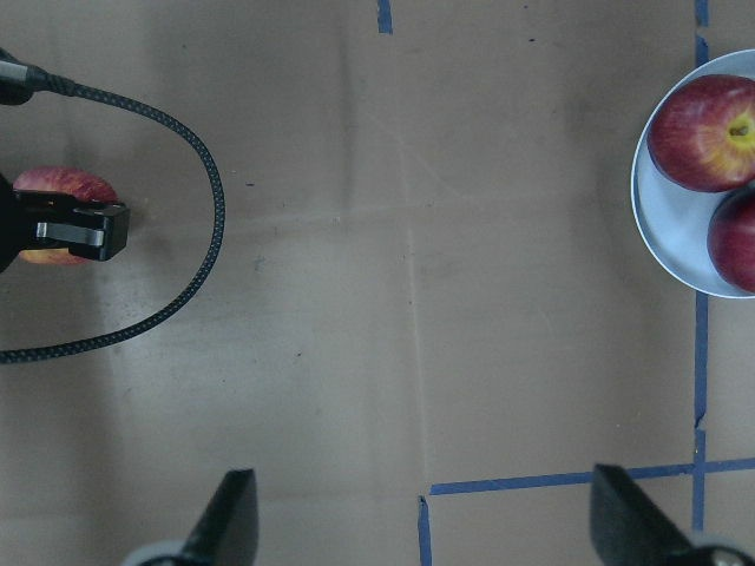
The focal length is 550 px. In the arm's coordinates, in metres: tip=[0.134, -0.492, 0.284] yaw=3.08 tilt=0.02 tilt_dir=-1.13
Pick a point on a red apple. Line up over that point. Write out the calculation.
Red apple: at (701, 136)
Going straight down, the gripper lands at: (398, 319)
Offset right in the picture ≈ 0.198 m
Offset up in the picture ≈ 0.128 m
Picture right, in the arm's axes = (cos(yaw), sin(yaw)) = (cos(3.08), sin(3.08)) = (-0.998, 0.062)
Picture up, in the arm's axes = (-sin(yaw), cos(yaw)) = (-0.062, -0.998)
Move = offset right * picture right + offset up * picture up = 0.198 * (-0.998, 0.062) + 0.128 * (-0.062, -0.998) = (-0.206, -0.115) m
New position = tip + move = (0.134, -0.492) + (-0.206, -0.115) = (-0.072, -0.607) m
Distance to move = sqrt((-0.206)^2 + (-0.115)^2) = 0.236 m
Lined up to begin with (within 0.02 m)? 0.236 >= 0.02, so no
